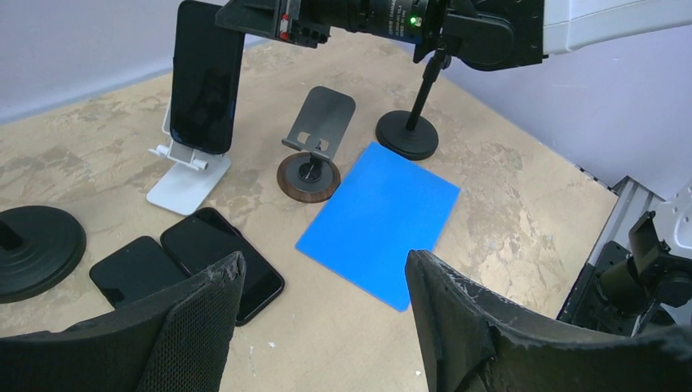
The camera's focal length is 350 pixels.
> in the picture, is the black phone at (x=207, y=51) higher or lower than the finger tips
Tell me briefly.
The black phone at (x=207, y=51) is higher in the picture.
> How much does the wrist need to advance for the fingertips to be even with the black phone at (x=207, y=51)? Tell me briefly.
275 mm along the approach axis.
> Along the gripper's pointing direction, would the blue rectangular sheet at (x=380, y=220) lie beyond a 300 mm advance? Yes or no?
no
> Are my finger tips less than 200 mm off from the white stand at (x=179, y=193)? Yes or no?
no
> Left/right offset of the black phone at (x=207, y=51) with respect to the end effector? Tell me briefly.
Should be 141 mm left.
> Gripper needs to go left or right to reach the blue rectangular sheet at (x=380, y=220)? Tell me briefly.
I'm going with right.
